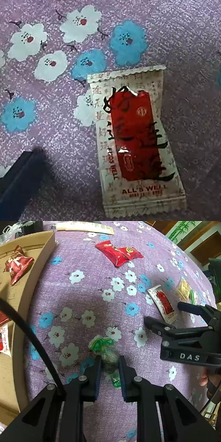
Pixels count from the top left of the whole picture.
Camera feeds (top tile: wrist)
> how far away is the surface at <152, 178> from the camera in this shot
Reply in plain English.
105 mm, roughly.
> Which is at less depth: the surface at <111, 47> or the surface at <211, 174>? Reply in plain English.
The nearer one is the surface at <211, 174>.
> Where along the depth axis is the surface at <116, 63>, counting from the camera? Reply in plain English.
Close to 121 mm.
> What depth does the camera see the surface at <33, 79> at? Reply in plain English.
The depth is 125 mm.
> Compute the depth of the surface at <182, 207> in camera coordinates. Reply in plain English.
101 mm from the camera.
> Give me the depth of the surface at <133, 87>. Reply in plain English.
Maybe 113 mm.
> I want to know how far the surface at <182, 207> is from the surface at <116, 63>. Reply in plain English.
Close to 81 mm.
